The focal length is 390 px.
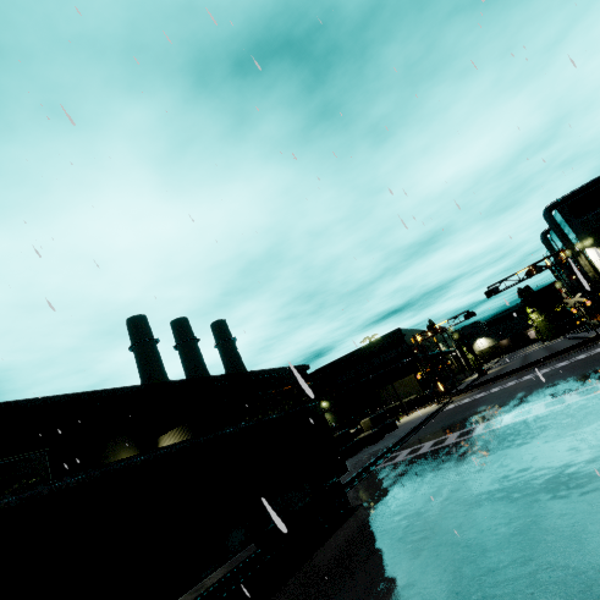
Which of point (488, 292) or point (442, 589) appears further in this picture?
point (488, 292)

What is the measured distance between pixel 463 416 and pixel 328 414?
11433 millimetres

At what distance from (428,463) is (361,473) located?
4.67 metres

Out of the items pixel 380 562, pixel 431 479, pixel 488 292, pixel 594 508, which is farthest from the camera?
pixel 488 292

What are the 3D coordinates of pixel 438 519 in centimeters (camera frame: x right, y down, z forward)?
(339, 546, 977)

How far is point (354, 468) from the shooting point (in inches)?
865

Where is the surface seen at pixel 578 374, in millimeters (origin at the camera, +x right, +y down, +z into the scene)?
(16620, 4566, 24556)

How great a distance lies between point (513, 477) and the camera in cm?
1070

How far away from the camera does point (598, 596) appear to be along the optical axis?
4997 millimetres

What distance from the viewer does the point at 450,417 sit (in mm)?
29959

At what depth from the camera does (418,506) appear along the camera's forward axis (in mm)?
11466

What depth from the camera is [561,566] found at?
233 inches

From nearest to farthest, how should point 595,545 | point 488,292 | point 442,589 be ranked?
point 595,545, point 442,589, point 488,292

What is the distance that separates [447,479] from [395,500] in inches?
72.7

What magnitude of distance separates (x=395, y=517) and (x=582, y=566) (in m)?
6.24

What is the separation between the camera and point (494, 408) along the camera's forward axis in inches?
980

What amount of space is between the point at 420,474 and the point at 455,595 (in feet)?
31.5

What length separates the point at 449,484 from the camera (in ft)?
40.8

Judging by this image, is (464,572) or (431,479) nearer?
(464,572)

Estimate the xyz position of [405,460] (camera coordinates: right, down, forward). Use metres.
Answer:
(5.25, 8.12, 19.87)

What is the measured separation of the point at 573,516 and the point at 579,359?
98.9 feet

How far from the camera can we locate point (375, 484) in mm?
16908

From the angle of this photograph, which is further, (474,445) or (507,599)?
(474,445)
